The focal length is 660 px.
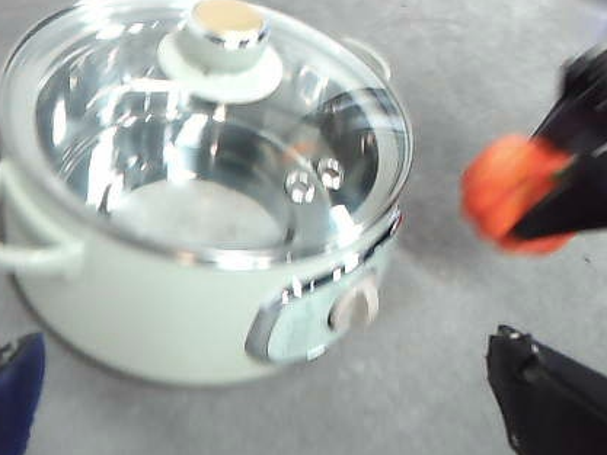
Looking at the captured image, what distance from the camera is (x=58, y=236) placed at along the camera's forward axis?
320 mm

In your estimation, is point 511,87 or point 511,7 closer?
point 511,87

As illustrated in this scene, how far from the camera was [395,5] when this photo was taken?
31.83 inches

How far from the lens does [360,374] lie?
17.72 inches

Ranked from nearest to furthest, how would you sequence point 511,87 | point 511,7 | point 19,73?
point 19,73 → point 511,87 → point 511,7

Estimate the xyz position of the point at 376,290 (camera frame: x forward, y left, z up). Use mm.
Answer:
(377, -41, -35)

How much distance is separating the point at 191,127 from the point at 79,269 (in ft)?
0.643

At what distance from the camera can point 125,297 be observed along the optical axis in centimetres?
32.9

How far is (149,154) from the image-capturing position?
1.634 ft

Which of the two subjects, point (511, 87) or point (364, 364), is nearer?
point (364, 364)

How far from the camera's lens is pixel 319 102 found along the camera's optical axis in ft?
1.553

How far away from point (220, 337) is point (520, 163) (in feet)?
0.664

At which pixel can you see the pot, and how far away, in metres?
[159, 290], 0.319 metres

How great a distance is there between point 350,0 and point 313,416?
1.786ft

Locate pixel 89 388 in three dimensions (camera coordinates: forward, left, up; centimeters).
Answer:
(40.0, 13.1, -9.9)

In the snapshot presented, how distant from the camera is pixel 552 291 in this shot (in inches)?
21.31

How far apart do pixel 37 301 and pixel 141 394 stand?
3.36 inches

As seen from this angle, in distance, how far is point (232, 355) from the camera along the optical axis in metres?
0.361
